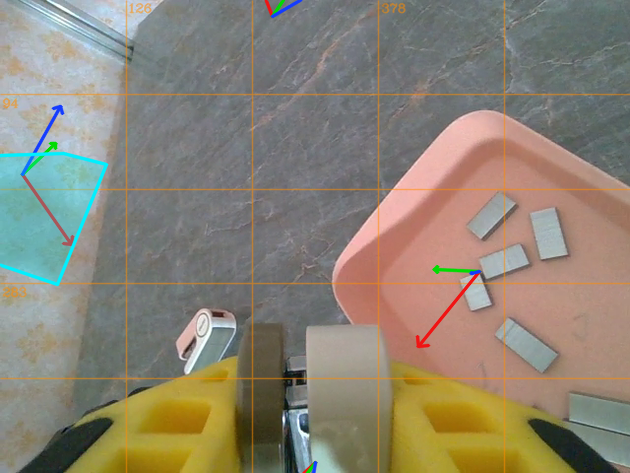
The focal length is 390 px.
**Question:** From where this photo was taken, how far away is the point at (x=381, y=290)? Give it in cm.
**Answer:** about 25.2cm

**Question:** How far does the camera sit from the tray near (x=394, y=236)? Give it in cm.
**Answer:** about 23.7cm

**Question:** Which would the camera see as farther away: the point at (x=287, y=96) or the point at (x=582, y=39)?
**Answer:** the point at (x=287, y=96)

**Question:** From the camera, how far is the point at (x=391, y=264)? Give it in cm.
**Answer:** about 25.1cm

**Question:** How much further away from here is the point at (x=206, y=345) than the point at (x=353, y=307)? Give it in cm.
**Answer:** about 10.4cm

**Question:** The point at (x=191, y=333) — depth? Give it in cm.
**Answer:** about 34.5cm

